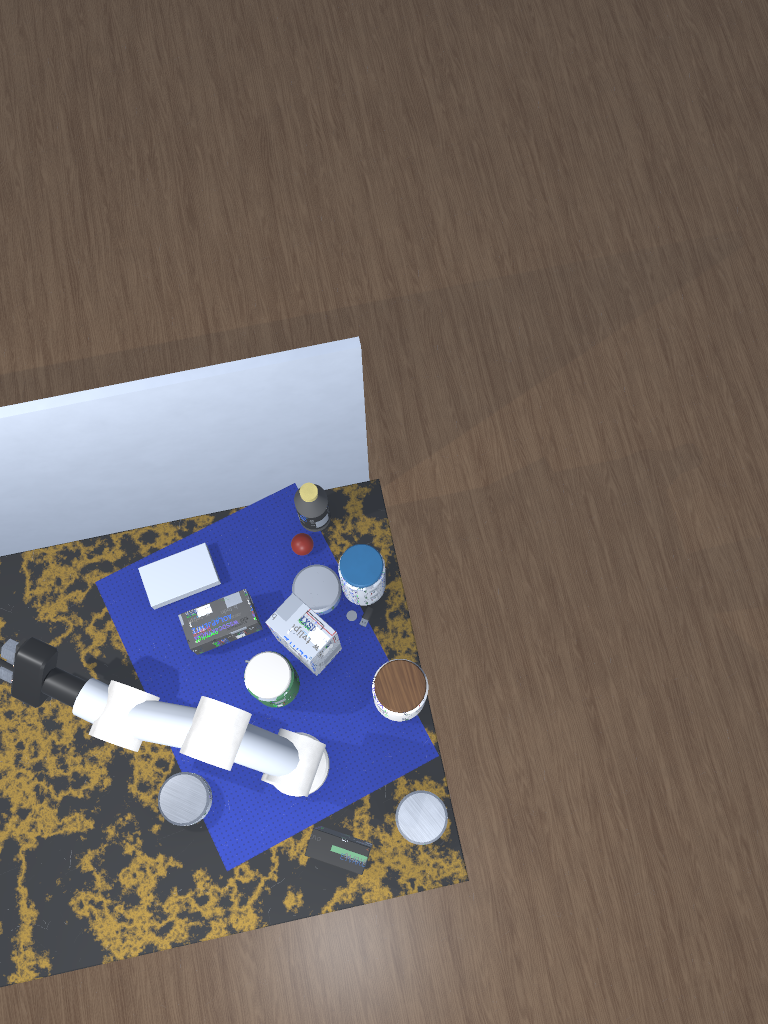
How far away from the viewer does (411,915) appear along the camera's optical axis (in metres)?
2.324

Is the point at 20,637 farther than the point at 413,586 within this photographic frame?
No

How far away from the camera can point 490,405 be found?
2669 mm

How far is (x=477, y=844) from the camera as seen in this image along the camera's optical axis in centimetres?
236.6

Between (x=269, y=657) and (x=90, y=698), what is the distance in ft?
0.925

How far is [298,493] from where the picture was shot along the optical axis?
1.716 meters

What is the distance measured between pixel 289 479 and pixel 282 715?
2.428ft

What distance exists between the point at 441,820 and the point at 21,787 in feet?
2.307

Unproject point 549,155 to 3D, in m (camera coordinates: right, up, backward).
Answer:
(0.468, 1.007, -2.878)

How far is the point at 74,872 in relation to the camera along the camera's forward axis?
1667 millimetres

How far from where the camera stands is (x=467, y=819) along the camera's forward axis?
7.813ft

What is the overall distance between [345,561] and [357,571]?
26mm

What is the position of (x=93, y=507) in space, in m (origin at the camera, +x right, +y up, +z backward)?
(-0.639, 0.010, -2.241)

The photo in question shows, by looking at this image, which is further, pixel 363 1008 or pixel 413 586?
pixel 413 586

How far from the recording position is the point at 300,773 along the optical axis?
1578mm

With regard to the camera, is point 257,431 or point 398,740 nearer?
point 398,740

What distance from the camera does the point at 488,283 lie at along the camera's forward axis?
9.080 feet
